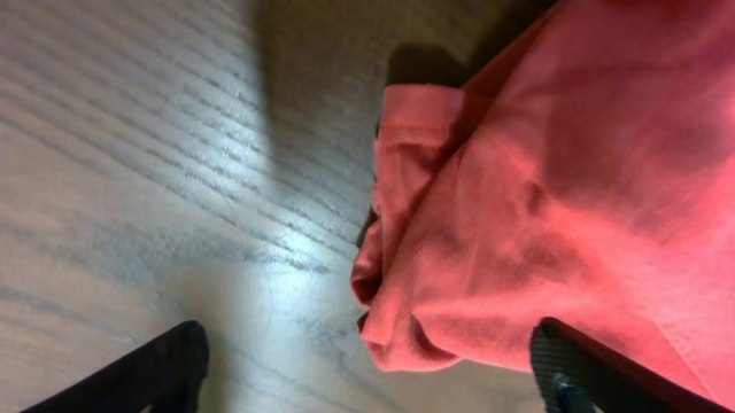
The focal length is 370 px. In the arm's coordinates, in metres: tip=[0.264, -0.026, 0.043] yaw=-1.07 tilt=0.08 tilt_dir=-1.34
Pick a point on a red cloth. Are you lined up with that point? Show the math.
Red cloth: at (555, 194)
Going straight down, the gripper lands at: (356, 228)
Gap right in the image ≈ 0.057 m
Gap up in the image ≈ 0.028 m
Image right, in the arm's axes = (cos(yaw), sin(yaw)) = (cos(-1.07), sin(-1.07)) = (0.480, -0.877)
Image up, in the arm's axes = (-sin(yaw), cos(yaw)) = (0.877, 0.480)
Move = gap right × image right + gap up × image up = 0.057 × (0.480, -0.877) + 0.028 × (0.877, 0.480) = (0.052, -0.037) m
Goal = tip + move = (0.264, -0.026) + (0.052, -0.037) = (0.316, -0.063) m
Length of the move = √(0.052² + (-0.037)²) = 0.064 m
Lined up (within 0.02 m)? 0.064 ≥ 0.02, so no
